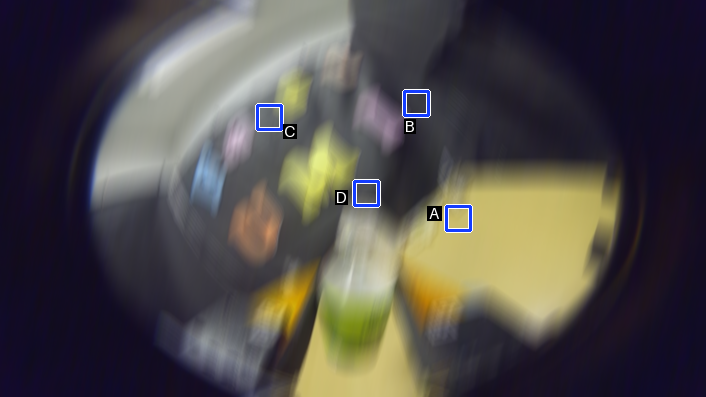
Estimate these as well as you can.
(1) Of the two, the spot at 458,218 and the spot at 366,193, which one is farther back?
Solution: The spot at 366,193 is further away.
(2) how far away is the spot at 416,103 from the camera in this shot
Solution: Its depth is about 32.8 inches.
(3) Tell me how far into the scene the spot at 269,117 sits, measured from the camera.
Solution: Close to 33.5 inches.
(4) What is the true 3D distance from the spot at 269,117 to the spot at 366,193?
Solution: ~30.8 inches
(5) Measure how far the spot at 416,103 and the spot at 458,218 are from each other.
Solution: Estimated: 30.7 inches.
